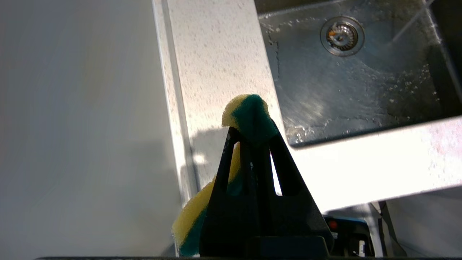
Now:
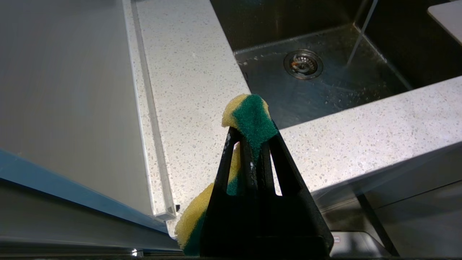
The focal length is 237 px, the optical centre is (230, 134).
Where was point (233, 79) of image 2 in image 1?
[262, 82]
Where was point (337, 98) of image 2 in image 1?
[369, 83]
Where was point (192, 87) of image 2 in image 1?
[220, 88]
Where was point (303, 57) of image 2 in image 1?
[343, 26]
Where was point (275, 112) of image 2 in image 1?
[300, 93]
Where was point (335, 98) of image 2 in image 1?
[367, 83]
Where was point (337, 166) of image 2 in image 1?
[345, 193]
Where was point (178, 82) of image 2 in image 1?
[207, 79]
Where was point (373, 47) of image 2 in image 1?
[432, 18]
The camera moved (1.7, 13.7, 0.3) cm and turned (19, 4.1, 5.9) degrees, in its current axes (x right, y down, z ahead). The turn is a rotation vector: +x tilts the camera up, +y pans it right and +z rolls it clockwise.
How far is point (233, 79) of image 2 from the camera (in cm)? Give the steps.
In image 1: (262, 82)
Lens distortion: small
Corrected for the turn = (262, 82) rotated by (-19, -4.1, -5.9) degrees = (243, 159)
Shift in y = 159 - 79 = 80 px
Pixels from centre = 159 - 134 = 25 px
Depth = (focal length · move down - pixels from centre · move ahead) / shift = (237 · 13.7 - 25 · 0.3) / 80 = (3246.9 - 7.5) / 80 = 3239.4 / 80 = 40.5 cm
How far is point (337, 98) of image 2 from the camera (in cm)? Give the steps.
In image 1: (369, 83)
Lens distortion: small
Corrected for the turn = (369, 83) rotated by (-19, -4.1, -5.9) degrees = (342, 150)
Shift in y = 150 - 98 = 52 px
Pixels from centre = 150 - 134 = 16 px
Depth = (focal length · move down - pixels from centre · move ahead) / shift = (237 · 13.7 - 16 · 0.3) / 52 = (3246.9 - 4.8) / 52 = 3242.1 / 52 = 62.3 cm
